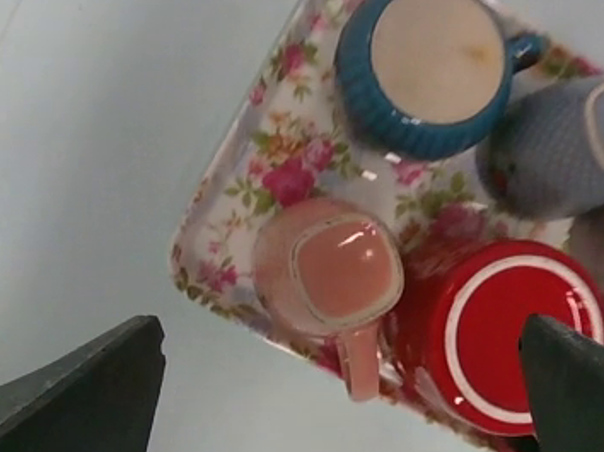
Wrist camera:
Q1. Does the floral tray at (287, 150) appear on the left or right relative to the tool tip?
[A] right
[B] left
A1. [B] left

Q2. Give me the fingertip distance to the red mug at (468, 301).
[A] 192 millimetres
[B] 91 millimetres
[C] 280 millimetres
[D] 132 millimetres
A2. [D] 132 millimetres

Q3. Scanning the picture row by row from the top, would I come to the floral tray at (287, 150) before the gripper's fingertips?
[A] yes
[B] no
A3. [A] yes

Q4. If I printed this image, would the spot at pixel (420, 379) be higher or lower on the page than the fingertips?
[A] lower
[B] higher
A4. [A] lower

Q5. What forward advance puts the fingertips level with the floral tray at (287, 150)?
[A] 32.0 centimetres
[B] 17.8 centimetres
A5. [B] 17.8 centimetres

